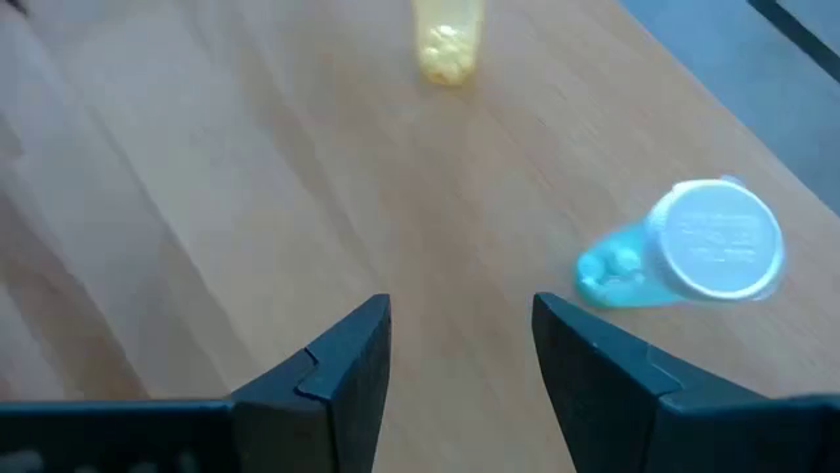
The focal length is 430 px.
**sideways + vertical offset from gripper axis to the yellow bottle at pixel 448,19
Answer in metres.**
0.003 metres left / 0.076 metres up

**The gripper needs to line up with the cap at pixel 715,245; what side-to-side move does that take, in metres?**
0.051 metres right

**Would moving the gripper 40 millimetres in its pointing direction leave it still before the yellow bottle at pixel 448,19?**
Yes

